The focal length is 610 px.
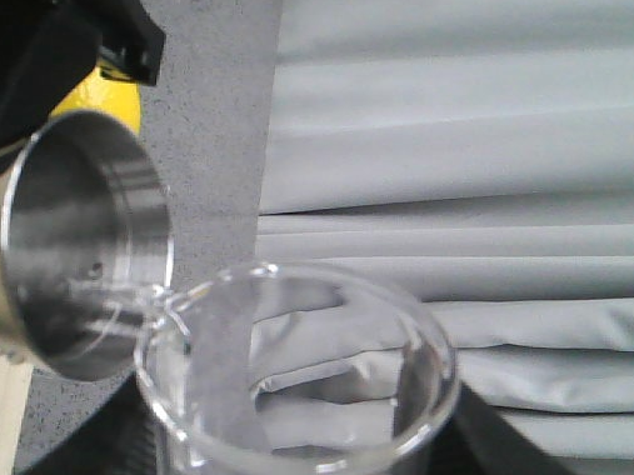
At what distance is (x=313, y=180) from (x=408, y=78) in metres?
0.166

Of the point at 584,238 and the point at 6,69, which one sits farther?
the point at 584,238

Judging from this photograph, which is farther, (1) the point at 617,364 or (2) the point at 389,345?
(1) the point at 617,364

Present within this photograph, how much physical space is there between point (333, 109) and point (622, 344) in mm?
377

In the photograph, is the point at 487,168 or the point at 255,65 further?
the point at 255,65

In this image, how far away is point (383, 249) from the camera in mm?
612

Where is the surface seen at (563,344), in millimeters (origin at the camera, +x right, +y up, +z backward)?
(212, -92, -540)

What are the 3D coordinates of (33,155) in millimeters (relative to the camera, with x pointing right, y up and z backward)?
(-50, 14, -106)

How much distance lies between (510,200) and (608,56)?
0.195m

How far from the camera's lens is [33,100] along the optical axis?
0.460 feet

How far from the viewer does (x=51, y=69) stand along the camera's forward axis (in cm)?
14.0

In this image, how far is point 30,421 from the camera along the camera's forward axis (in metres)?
0.330

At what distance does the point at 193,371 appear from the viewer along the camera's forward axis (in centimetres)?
10.8

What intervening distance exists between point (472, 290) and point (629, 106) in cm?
24.0

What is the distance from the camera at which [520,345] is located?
54.9cm

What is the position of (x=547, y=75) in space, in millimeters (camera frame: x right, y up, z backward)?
(247, 174, -669)

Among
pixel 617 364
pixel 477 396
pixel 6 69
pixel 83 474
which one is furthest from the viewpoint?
pixel 617 364

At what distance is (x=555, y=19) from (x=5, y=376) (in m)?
0.627

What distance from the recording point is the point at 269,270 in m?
0.111

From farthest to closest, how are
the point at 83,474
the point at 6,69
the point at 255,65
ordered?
the point at 255,65
the point at 6,69
the point at 83,474

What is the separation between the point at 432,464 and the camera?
0.098m

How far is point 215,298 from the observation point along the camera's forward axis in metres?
0.105

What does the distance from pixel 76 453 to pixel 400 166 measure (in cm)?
58.2
